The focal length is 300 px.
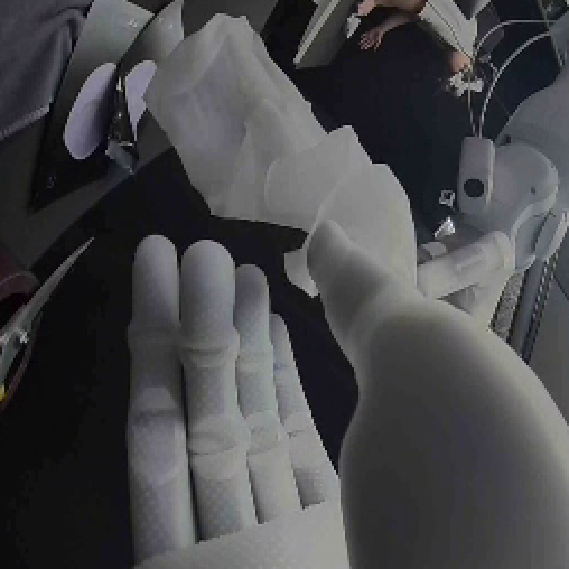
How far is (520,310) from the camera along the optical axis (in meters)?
0.543

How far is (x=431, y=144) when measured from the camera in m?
2.418

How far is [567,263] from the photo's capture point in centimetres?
130.6

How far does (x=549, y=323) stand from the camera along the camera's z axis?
4.256ft

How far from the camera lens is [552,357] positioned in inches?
47.31

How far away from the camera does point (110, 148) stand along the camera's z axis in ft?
1.023
